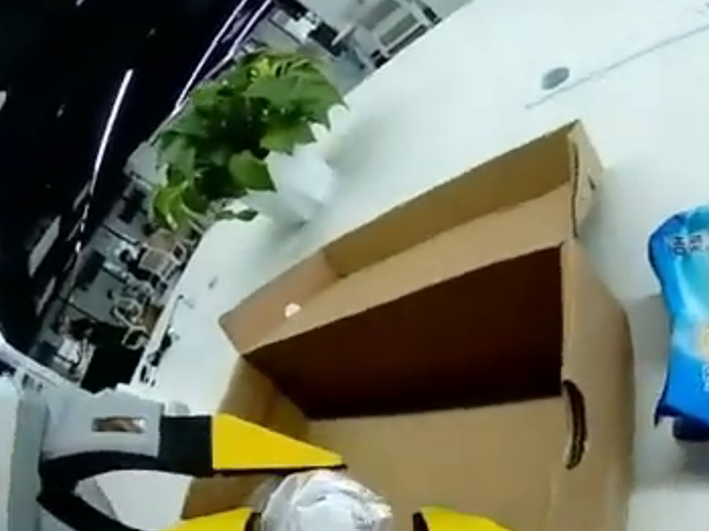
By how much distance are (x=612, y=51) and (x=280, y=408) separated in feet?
1.584

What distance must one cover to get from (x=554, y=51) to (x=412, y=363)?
415 mm

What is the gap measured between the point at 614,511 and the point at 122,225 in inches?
261.80

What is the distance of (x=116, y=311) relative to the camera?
559.1 cm

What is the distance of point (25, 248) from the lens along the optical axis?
4351 mm

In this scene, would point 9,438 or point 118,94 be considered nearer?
point 9,438

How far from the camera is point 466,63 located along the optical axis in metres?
0.608

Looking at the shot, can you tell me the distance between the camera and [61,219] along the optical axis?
5.119 metres

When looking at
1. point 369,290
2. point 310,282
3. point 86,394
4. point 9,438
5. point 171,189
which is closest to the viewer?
point 9,438

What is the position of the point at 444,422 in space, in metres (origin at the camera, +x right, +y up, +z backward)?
(0.059, -0.100, -0.258)

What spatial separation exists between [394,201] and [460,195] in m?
0.178

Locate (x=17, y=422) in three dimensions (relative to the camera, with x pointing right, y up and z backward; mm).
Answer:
(-129, -55, -117)

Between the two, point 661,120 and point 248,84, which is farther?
point 248,84

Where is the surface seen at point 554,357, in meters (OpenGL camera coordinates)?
(0.106, -0.045, -0.204)

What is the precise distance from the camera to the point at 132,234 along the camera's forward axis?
5.757 m

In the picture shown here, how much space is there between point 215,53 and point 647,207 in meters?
6.347

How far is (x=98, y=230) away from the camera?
5.535 metres

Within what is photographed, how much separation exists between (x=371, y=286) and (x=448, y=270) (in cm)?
9.6

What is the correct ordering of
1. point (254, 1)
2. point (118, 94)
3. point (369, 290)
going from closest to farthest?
point (369, 290) < point (118, 94) < point (254, 1)

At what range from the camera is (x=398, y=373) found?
10.95 inches

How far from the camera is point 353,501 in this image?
103 mm

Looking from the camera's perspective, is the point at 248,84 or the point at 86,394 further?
the point at 248,84

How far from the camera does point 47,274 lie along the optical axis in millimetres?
5152
